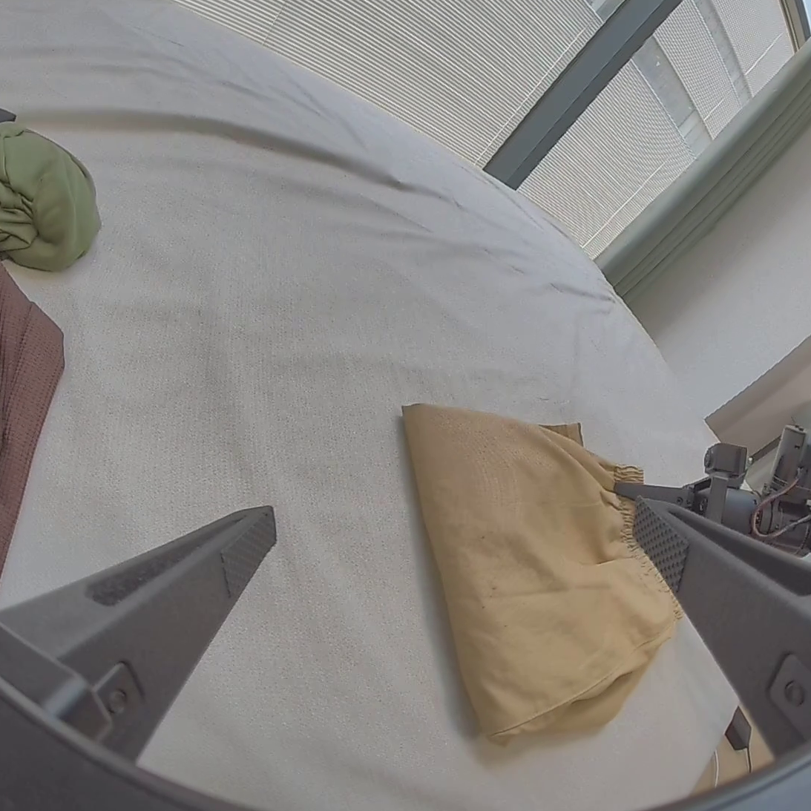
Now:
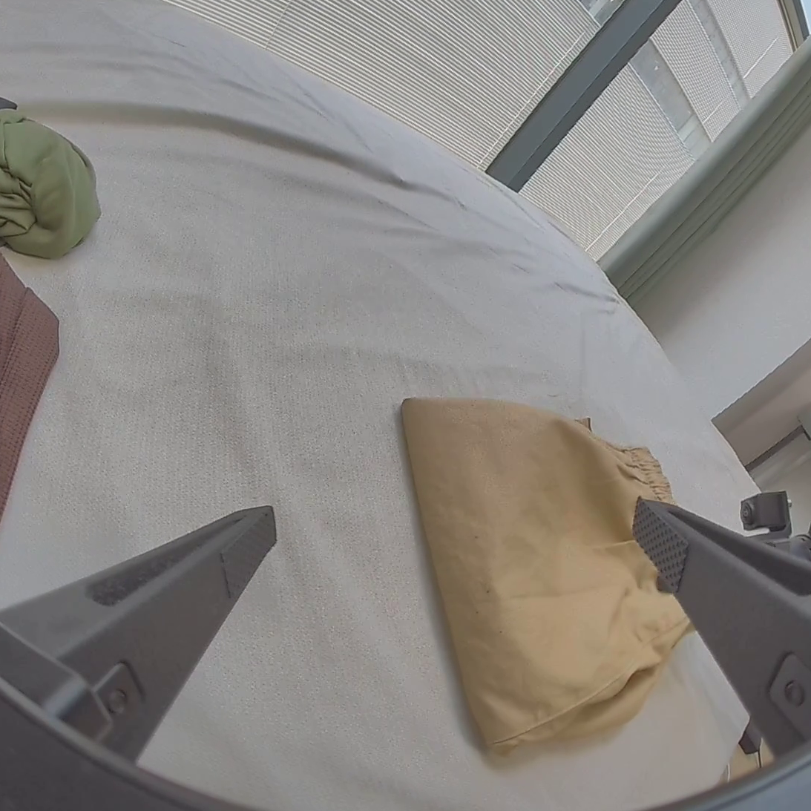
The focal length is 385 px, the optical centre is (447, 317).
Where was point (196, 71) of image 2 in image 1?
[194, 72]
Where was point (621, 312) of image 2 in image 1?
[617, 312]
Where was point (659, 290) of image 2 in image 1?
[656, 286]
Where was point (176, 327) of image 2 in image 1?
[176, 338]
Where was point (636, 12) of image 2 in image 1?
[639, 9]
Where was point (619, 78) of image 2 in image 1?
[621, 73]
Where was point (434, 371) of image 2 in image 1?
[426, 376]
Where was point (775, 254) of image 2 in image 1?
[772, 254]
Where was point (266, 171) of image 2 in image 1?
[263, 175]
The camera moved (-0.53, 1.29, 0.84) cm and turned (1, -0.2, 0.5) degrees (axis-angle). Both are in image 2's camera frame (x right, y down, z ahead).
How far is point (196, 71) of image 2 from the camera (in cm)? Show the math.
Match in image 1: (194, 72)
Lens distortion: too large to triangulate
Depth ~ 45.9 cm
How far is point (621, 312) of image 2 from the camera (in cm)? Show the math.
Match in image 1: (617, 312)
Lens distortion: too large to triangulate
Depth ~ 109.3 cm
